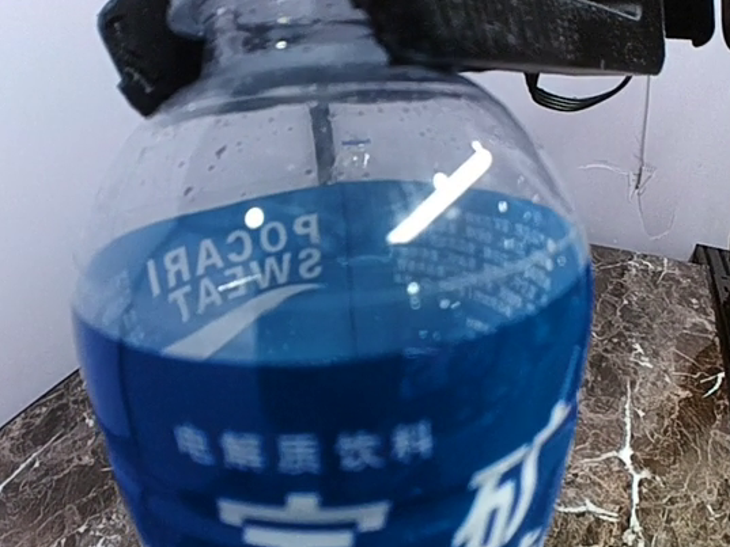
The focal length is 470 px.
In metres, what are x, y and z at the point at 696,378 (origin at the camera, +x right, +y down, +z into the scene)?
(0.357, 0.110, 0.406)

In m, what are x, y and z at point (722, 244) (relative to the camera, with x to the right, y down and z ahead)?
(0.615, -0.050, 0.640)

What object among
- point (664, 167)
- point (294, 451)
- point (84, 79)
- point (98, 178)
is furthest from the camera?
point (664, 167)

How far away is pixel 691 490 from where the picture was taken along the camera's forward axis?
11.64 inches

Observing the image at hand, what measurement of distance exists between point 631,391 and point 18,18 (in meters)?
0.779

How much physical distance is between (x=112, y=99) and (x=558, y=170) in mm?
690

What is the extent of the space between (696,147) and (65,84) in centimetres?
90.6

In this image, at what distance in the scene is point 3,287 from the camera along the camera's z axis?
0.426 meters

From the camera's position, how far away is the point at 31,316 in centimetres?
46.5

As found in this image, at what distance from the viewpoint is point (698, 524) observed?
26.6 centimetres

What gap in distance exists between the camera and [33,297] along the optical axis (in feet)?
1.521

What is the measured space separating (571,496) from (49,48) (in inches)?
27.81

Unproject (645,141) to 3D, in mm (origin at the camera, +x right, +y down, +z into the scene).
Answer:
(453, -212, 641)

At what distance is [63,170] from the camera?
47.6 cm

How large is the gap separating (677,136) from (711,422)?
0.475m

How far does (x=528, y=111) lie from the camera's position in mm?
713

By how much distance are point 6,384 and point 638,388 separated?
2.336ft

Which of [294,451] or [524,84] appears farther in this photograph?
[524,84]

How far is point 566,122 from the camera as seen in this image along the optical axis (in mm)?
692

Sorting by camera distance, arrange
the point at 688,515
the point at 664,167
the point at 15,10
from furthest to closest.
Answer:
the point at 664,167, the point at 15,10, the point at 688,515

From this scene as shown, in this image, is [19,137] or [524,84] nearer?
[19,137]

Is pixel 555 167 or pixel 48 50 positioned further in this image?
pixel 555 167

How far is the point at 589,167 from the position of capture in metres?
0.704
